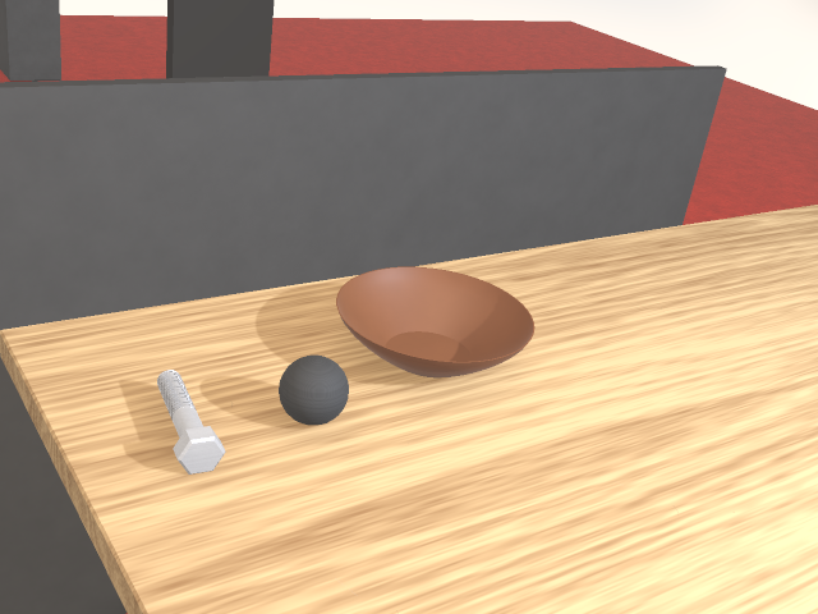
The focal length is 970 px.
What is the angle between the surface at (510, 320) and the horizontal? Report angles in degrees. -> 47
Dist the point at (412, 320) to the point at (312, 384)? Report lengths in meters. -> 0.217
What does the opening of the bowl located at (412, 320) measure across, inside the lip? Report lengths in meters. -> 0.182
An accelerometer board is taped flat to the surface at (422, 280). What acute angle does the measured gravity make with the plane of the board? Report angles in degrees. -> 39
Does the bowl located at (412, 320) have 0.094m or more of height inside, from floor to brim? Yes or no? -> No.
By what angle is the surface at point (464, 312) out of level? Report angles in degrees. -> 39
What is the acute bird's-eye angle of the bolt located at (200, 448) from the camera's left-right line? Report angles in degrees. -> 65
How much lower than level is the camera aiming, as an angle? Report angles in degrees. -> 27
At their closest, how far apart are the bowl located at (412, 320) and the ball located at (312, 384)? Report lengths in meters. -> 0.043
